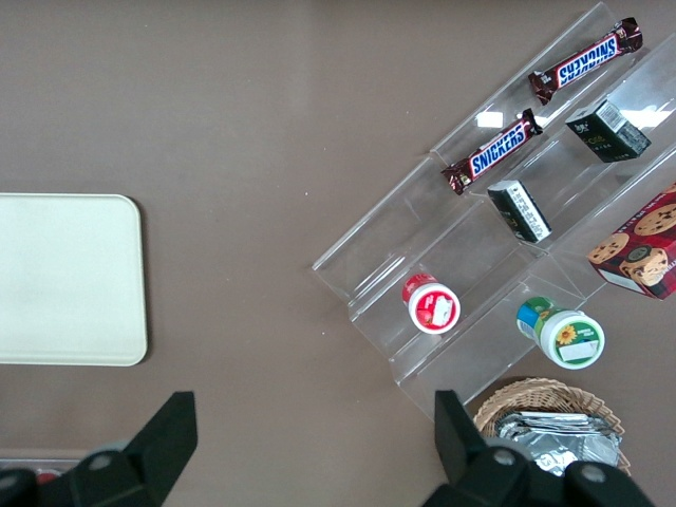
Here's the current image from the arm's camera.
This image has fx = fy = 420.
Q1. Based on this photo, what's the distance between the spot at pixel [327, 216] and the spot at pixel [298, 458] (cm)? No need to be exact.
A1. 38 cm

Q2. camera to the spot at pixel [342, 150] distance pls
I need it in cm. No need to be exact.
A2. 59 cm

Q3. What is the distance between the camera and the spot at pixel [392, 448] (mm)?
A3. 651 mm

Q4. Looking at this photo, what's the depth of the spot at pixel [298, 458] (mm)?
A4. 658 mm

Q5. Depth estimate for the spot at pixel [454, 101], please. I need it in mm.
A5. 576 mm

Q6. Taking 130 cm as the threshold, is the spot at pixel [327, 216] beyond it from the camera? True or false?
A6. false

